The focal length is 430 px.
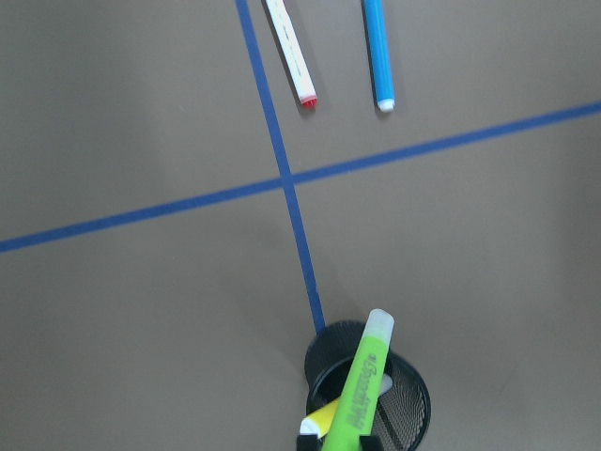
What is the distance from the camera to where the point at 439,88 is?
16.71 inches

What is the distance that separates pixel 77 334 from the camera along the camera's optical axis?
0.413m

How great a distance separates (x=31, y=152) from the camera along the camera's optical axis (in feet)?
1.373

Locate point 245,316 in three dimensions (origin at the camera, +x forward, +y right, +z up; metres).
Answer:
(0.415, -0.053, -0.088)

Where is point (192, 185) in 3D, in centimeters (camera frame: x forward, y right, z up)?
(41.9, -10.5, 3.7)

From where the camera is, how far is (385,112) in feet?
1.387

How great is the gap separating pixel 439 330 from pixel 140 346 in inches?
11.28

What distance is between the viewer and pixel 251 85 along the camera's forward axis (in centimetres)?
42.2

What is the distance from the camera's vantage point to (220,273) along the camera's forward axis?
41.7 cm

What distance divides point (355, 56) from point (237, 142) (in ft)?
0.469

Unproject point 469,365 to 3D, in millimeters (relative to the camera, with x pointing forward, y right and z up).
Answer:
(416, 162, -137)

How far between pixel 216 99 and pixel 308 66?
3.76 inches

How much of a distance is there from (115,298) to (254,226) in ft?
0.493

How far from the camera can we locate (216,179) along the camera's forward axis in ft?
1.376

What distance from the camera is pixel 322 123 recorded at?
0.422m

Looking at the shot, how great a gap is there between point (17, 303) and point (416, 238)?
0.389 metres

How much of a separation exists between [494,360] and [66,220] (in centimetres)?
43.4

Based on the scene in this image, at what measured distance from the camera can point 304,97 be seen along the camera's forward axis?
1.344 feet
